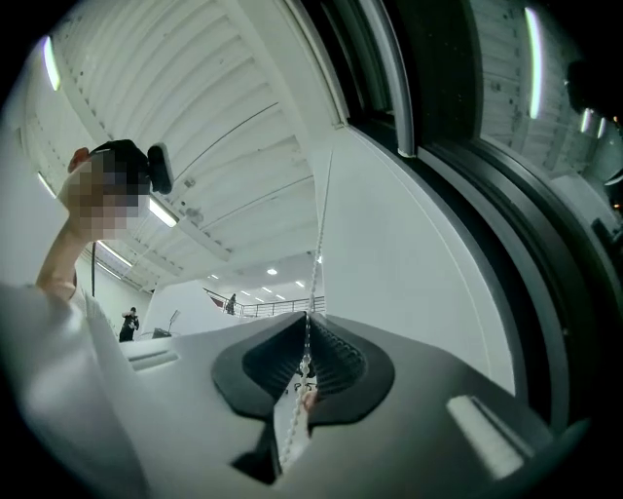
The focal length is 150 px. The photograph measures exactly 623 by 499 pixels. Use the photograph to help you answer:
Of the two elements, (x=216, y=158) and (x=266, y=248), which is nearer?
(x=216, y=158)

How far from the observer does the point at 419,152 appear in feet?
0.764

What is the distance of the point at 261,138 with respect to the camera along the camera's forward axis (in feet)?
3.358

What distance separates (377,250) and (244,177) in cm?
146.9

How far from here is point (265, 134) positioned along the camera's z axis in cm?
100.2

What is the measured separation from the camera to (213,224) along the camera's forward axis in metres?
1.784

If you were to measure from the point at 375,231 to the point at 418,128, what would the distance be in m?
0.228

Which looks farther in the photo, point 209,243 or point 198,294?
point 198,294

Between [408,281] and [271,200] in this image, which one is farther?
[271,200]

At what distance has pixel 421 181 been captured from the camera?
0.764 ft

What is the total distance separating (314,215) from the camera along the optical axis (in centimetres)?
172.5

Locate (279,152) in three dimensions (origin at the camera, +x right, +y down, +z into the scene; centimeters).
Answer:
(-25.5, -78.4, 113.5)

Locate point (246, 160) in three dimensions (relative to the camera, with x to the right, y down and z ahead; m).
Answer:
(-0.567, -0.754, 1.167)

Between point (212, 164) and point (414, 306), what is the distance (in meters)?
1.676

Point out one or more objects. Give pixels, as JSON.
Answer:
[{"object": "chain", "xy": [318, 244]}]

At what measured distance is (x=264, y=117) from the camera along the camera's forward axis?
0.886 m

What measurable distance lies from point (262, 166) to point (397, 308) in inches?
56.54

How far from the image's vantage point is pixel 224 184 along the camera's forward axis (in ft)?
4.397
